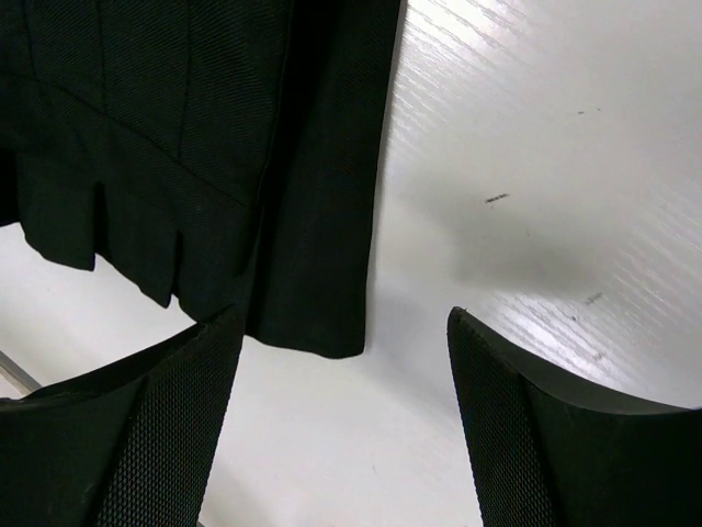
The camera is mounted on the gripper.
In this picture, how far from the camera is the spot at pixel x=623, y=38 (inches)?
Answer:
about 4.4 in
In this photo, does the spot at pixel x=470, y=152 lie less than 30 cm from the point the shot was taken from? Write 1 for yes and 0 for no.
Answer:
1
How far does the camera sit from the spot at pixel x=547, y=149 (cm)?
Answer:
about 13.0 cm
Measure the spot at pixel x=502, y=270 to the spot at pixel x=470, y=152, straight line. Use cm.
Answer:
about 4.3 cm
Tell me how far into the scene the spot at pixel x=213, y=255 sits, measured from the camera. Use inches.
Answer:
about 7.3 in
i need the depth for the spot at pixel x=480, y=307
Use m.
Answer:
about 0.160 m
